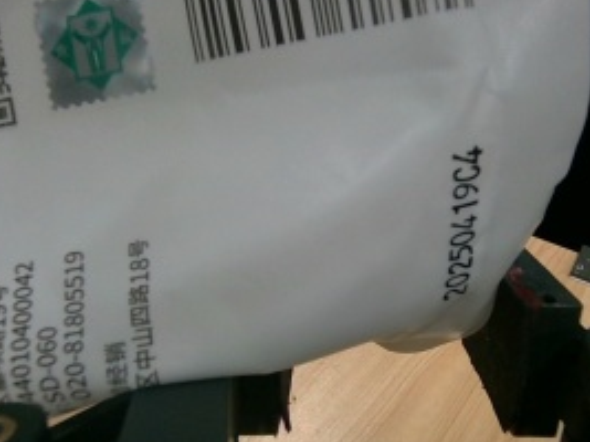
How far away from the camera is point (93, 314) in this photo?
0.203 ft

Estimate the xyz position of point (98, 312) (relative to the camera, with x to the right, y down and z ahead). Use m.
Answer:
(-0.025, 0.012, 0.062)

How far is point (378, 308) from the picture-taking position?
0.063 metres

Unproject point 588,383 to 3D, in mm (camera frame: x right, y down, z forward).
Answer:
(42, 23, 65)

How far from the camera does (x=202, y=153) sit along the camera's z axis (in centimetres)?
6.1

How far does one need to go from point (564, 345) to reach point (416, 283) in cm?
2.8

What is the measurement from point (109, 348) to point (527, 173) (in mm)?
58

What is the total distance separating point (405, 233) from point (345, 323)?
0.048ft

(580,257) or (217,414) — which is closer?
(217,414)

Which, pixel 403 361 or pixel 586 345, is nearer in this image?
pixel 586 345

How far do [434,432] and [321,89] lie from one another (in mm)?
194

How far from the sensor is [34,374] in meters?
0.063

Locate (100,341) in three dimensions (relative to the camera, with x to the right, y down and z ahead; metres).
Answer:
(-0.024, 0.015, 0.062)

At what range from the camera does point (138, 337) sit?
6.2 cm

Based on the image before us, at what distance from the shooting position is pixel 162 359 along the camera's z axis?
62 millimetres

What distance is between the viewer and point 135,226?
2.43 inches

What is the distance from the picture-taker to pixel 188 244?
0.199 ft

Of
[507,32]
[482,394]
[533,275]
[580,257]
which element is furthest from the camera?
[580,257]

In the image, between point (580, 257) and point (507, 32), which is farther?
point (580, 257)

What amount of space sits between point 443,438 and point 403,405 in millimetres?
23

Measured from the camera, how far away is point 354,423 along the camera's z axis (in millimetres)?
212

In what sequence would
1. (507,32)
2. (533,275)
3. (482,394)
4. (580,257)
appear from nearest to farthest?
(507,32) < (533,275) < (482,394) < (580,257)

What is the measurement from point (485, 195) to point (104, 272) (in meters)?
0.049
